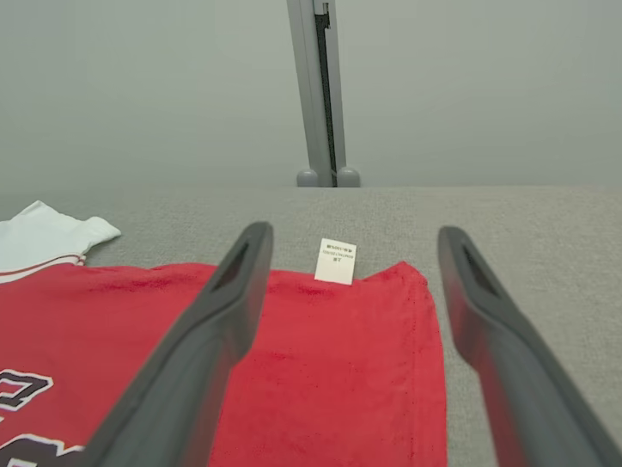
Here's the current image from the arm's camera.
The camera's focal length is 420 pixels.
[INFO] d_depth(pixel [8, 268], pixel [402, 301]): 9.3cm.
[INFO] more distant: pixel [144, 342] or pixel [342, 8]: Pixel [342, 8].
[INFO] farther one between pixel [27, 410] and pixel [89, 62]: Pixel [89, 62].
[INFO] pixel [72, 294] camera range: 31.0cm.
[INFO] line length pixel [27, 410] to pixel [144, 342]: 6.4cm.
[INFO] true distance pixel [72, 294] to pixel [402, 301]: 22.8cm.
